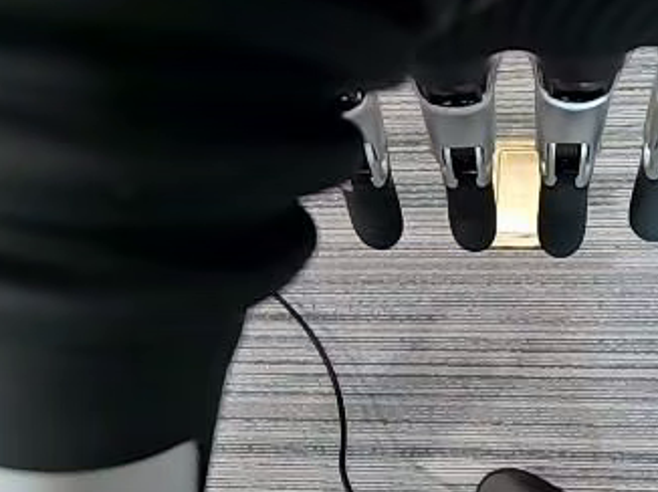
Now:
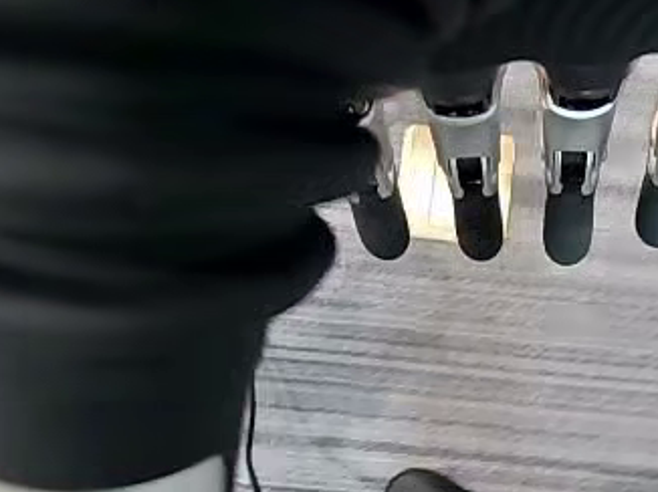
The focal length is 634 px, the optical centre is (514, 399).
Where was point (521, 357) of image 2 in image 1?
[600, 353]
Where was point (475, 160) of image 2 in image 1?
on the gripper
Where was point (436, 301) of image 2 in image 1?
[513, 306]
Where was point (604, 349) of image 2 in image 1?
out of view
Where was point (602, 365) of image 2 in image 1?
out of view
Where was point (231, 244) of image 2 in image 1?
on the gripper
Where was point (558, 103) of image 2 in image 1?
on the gripper
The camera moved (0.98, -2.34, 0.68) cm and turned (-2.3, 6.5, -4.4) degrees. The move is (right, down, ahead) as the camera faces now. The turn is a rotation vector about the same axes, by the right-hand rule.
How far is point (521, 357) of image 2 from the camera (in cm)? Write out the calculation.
In image 1: (600, 353)
Lens distortion: small
Corrected for the turn = (600, 353) rotated by (2.3, -6.5, 4.4) degrees = (532, 332)
Parallax in y = 332 - 357 = -25 px
Pixels from centre = 332 - 399 = -67 px
Depth = (focal length * move down - pixels from centre * move ahead) / parallax = (634 * (-2.34) - (-67) * 0.68) / (-25) = (-1483.56 - (-45.56)) / (-25) = -1438 / (-25) = 57.5 cm
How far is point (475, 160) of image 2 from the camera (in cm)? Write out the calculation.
In image 1: it moves with the camera, so can't triangulate
Estimated depth ≈ 15.9 cm
